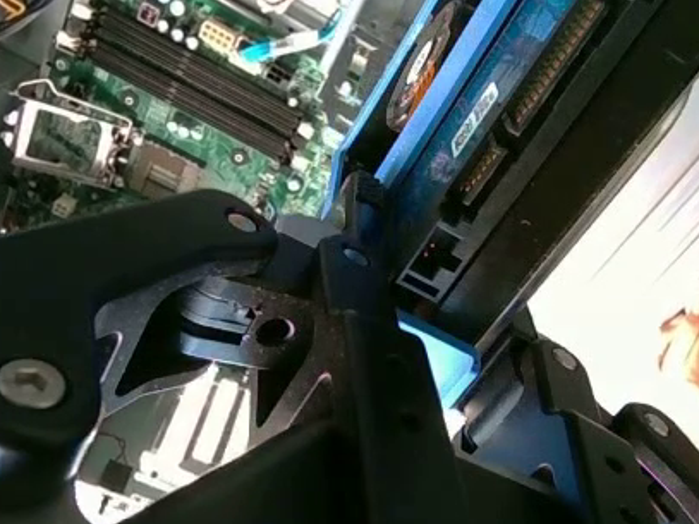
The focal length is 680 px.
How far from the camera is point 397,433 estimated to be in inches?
3.06

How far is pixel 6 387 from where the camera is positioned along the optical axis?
6.7cm

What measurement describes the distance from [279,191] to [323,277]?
13.88 inches

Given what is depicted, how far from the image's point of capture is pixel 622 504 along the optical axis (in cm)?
8.4

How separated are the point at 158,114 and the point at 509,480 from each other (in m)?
0.40

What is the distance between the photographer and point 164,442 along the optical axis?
453 mm

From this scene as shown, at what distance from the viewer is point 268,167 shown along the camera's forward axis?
447mm

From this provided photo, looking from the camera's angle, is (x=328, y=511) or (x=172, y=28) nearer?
(x=328, y=511)

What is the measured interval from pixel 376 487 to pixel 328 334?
0.100ft

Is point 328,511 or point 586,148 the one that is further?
point 586,148

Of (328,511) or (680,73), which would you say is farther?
(680,73)

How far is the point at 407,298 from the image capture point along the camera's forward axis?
135mm

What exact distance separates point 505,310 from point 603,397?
452 millimetres

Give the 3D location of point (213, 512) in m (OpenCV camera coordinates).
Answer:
(-0.013, 0.025, 0.066)

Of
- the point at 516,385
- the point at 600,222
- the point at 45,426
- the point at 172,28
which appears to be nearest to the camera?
the point at 45,426

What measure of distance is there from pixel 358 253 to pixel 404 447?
5.0 centimetres

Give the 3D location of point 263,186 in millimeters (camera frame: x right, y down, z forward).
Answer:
(-56, -49, 454)

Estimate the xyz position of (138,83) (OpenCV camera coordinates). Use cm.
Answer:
(-12.8, -10.8, 42.4)

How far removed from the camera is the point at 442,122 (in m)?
0.14

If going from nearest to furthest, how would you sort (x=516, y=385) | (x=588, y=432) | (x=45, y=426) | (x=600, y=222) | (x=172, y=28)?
(x=45, y=426)
(x=588, y=432)
(x=516, y=385)
(x=172, y=28)
(x=600, y=222)

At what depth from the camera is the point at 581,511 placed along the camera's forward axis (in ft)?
0.27

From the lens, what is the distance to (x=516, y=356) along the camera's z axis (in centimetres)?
13.0

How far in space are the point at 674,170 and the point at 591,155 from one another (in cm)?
37.0
